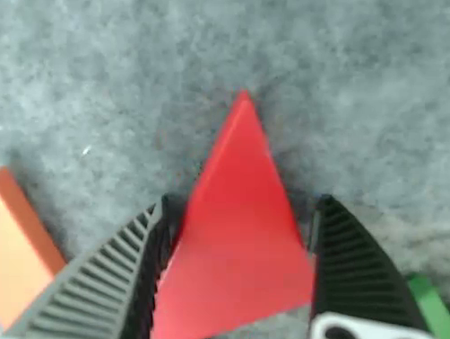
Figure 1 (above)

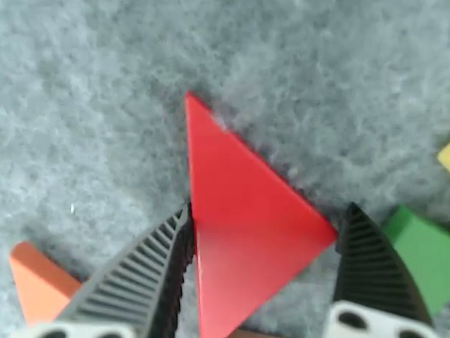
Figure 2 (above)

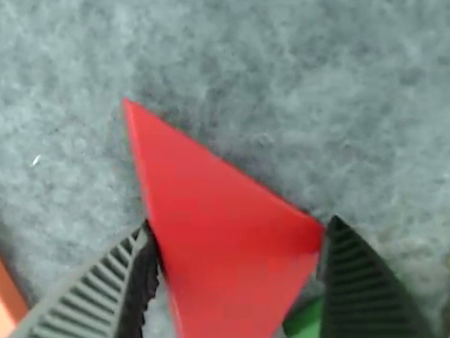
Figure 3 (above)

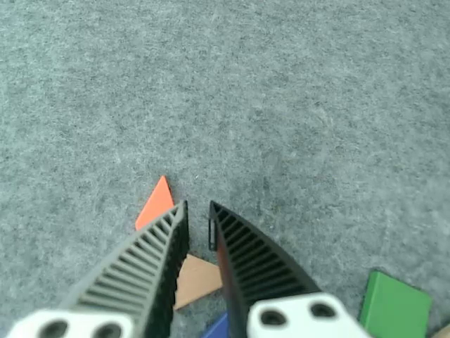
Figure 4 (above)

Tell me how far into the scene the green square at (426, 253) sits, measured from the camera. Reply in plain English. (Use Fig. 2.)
It's roughly 4.4 inches from the lens.
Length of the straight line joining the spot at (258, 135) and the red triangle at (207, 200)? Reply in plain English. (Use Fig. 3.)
I'd say 0.9 inches.
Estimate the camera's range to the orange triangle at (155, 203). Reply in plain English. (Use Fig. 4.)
Its depth is about 7.4 inches.
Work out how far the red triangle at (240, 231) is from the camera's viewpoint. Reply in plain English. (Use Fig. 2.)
Depth: 4.4 inches.
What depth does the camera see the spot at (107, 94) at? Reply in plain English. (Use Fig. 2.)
Approximately 4.0 inches.
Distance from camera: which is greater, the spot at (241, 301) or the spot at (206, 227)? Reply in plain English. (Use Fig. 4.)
That's the spot at (206, 227).
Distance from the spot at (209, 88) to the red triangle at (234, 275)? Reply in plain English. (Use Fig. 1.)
Roughly 2.2 inches in a straight line.
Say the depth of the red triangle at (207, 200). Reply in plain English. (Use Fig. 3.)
Its depth is about 4.3 inches.
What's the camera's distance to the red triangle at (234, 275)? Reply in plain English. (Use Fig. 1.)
The depth is 4.8 inches.
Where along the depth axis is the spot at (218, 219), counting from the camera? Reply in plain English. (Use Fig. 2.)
Looks like 4.4 inches.
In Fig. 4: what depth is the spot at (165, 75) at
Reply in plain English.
The camera is 9.3 inches from the spot at (165, 75).
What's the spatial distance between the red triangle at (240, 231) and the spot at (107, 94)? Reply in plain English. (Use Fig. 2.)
I get 2.4 inches.
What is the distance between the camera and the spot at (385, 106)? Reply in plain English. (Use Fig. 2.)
Close to 4.1 inches.
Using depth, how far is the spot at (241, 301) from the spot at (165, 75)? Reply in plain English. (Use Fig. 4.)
~7.5 inches
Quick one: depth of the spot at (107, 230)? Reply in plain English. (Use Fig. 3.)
Looks like 4.7 inches.
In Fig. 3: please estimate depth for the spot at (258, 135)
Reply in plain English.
Close to 4.6 inches.
